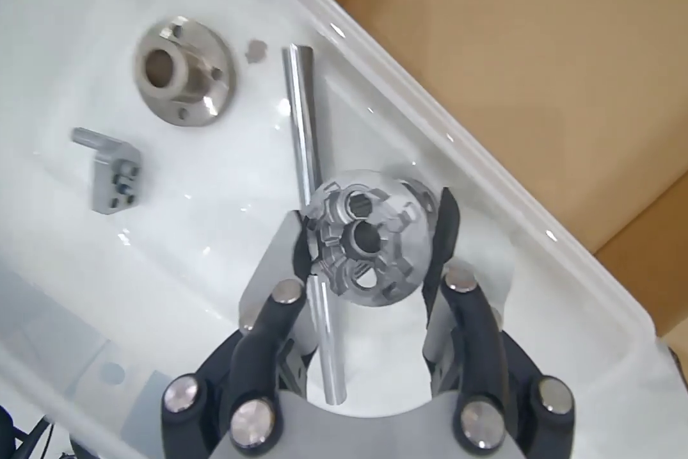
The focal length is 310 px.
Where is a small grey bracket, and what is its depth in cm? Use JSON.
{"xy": [112, 171], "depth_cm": 17.0}
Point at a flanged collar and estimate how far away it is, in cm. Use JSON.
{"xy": [182, 74], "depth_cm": 15.1}
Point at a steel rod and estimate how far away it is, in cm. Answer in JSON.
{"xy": [301, 118], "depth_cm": 16.3}
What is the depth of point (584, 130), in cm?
18.2
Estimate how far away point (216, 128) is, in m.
0.181
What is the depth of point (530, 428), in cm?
6.6
